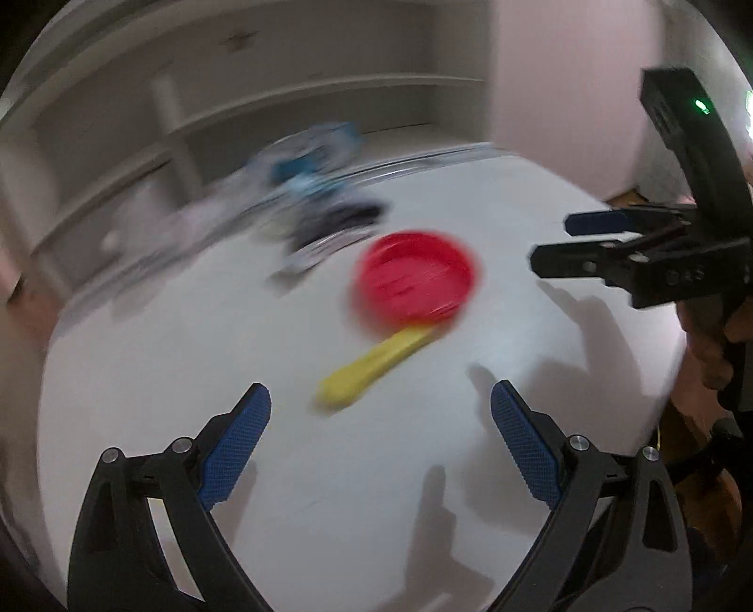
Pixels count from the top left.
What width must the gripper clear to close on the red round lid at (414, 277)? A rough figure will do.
The red round lid at (414, 277): about 3 inches.

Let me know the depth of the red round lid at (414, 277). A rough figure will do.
8 inches, roughly.

